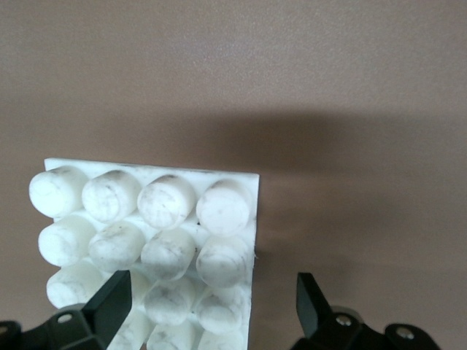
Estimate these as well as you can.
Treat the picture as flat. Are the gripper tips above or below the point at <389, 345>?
Above.
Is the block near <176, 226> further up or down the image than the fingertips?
Up.
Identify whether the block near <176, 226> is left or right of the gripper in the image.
Left.
